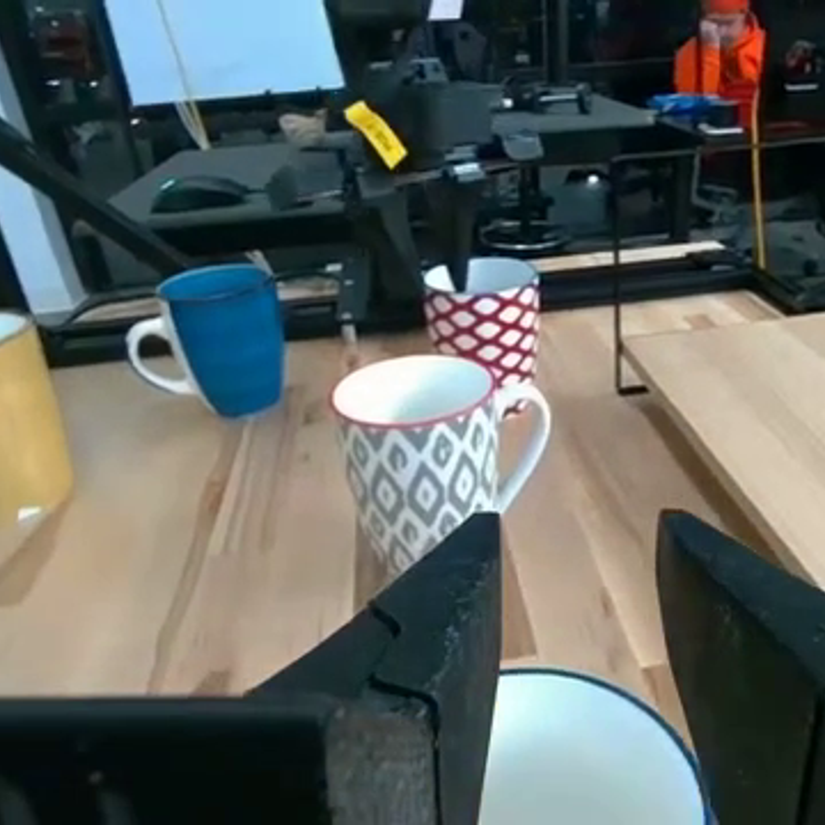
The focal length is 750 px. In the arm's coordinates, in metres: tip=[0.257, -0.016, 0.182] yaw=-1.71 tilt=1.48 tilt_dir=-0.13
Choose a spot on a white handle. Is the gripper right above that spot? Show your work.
White handle: at (512, 393)
Spot straight below the gripper: below the picture
Gap right in the picture ≈ -0.017 m
Gap up in the picture ≈ 0.262 m
Picture right, in the arm's axes = (cos(yaw), sin(yaw)) = (cos(-1.71), sin(-1.71)) = (-0.139, -0.990)
Picture up, in the arm's axes = (-sin(yaw), cos(yaw)) = (0.990, -0.139)
Move = gap right · picture right + gap up · picture up = -0.017 · (-0.139, -0.990) + 0.262 · (0.990, -0.139) = (0.262, -0.020) m
Target = tip + move = (0.257, -0.016) + (0.262, -0.020) = (0.519, -0.036) m
Distance to move = √(0.262² + (-0.020)²) = 0.263 m
Lined up (within 0.02 m)? 0.263 ≥ 0.02, so no
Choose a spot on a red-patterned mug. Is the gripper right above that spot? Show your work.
Red-patterned mug: at (486, 317)
Spot straight below the gripper: below the picture
Gap right in the picture ≈ -0.034 m
Gap up in the picture ≈ 0.394 m
Picture right, in the arm's axes = (cos(yaw), sin(yaw)) = (cos(-1.71), sin(-1.71)) = (-0.139, -0.990)
Picture up, in the arm's axes = (-sin(yaw), cos(yaw)) = (0.990, -0.139)
Move = gap right · picture right + gap up · picture up = -0.034 · (-0.139, -0.990) + 0.394 · (0.990, -0.139) = (0.395, -0.021) m
Target = tip + move = (0.257, -0.016) + (0.395, -0.021) = (0.652, -0.037) m
Distance to move = √(0.395² + (-0.021)²) = 0.396 m
Lined up (within 0.02 m)? 0.396 ≥ 0.02, so no
